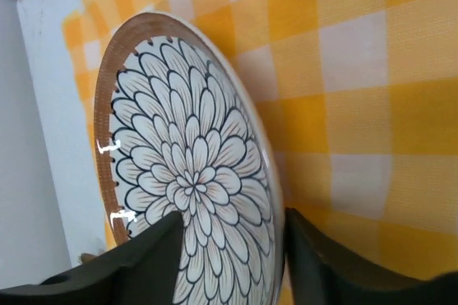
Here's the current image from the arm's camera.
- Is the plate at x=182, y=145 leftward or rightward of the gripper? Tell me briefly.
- It's left for the plate at x=182, y=145.
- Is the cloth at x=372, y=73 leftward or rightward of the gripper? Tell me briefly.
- It's right for the cloth at x=372, y=73.
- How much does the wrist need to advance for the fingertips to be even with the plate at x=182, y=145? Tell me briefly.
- Roughly 7.5 centimeters.
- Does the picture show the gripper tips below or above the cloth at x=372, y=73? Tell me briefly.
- The gripper tips appear below the cloth at x=372, y=73 in the picture.
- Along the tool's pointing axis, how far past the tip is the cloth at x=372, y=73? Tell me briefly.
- Around 2.2 centimeters forward.
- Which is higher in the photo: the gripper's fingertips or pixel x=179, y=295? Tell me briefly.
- In the photo, the gripper's fingertips appear higher than pixel x=179, y=295.
